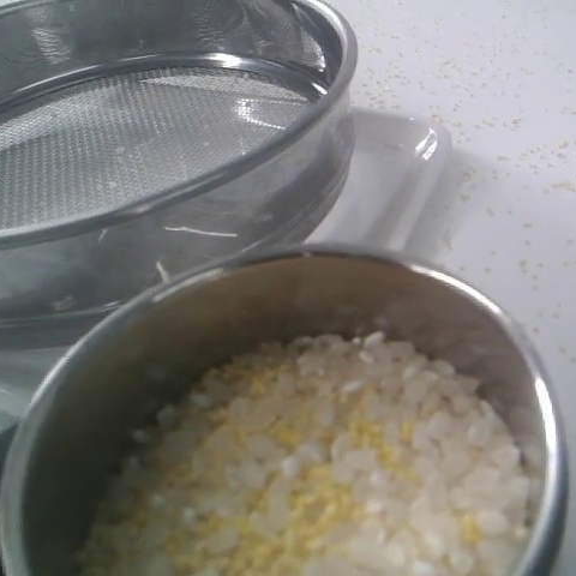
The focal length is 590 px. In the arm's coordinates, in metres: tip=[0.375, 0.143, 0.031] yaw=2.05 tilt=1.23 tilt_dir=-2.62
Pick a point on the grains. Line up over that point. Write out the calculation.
Grains: at (340, 456)
Spot straight below the gripper: (372, 420)
Error right in the picture ≈ -0.003 m
Error up in the picture ≈ -0.023 m
Picture right, in the arm's axes = (cos(yaw), sin(yaw)) = (cos(2.05), sin(2.05)) = (-0.461, 0.887)
Picture up, in the arm's axes = (-sin(yaw), cos(yaw)) = (-0.887, -0.461)
Move = error right * picture right + error up * picture up = -0.003 * (-0.461, 0.887) + (-0.023) * (-0.887, -0.461) = (0.022, 0.008) m
New position = tip + move = (0.375, 0.143) + (0.022, 0.008) = (0.397, 0.151) m
Distance to move = sqrt(0.022^2 + 0.008^2) = 0.023 m
Lined up before moving (within 0.02 m)? 0.023 >= 0.02, so no
